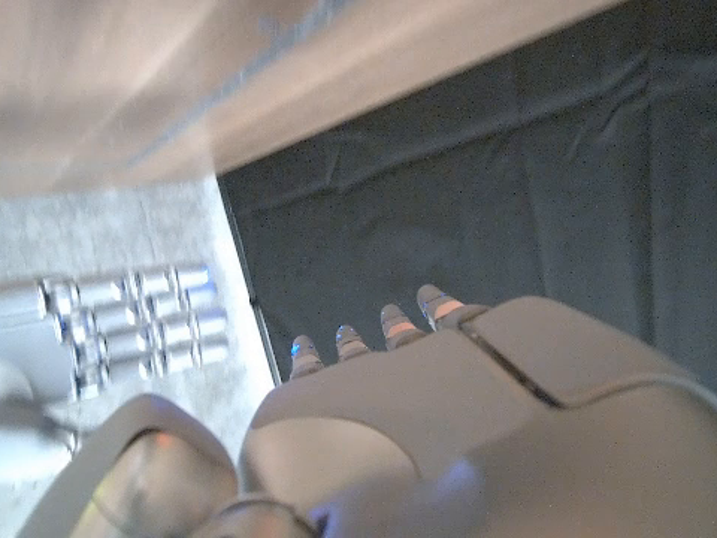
the spot at (x=106, y=334) distance to camera ... 23 cm
which nearer the spot at (x=565, y=166) vs the spot at (x=268, y=196) ... the spot at (x=565, y=166)
sensor-to-spot at (x=274, y=275) distance ... 79 cm
the spot at (x=268, y=196) to the spot at (x=522, y=259) straight line ... 51 cm
distance from the spot at (x=105, y=257) to the spot at (x=106, y=334) ... 56 cm
